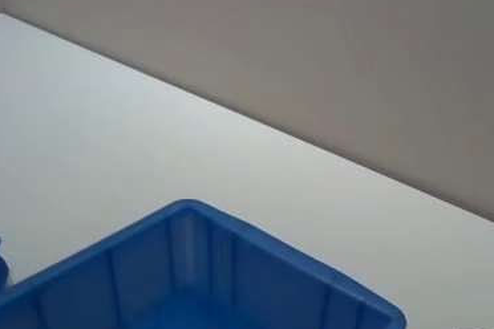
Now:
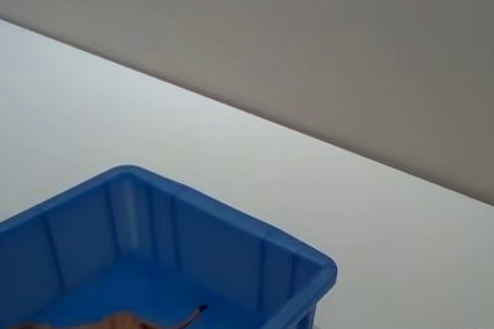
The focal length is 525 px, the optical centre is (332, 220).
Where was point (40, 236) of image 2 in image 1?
[103, 271]
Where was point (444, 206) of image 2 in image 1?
out of view
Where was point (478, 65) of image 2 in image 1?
out of view
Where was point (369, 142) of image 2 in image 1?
[422, 174]
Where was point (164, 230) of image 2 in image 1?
[222, 266]
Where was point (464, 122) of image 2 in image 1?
out of view
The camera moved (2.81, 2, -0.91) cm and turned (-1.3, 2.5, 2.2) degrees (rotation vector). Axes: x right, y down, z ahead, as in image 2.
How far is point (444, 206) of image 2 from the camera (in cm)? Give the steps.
Match in image 1: out of view, so can't triangulate
Depth by eye ≈ 49.9 cm
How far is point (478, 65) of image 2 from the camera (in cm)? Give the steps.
Match in image 1: out of view, so can't triangulate
Depth by eye ≈ 46.2 cm
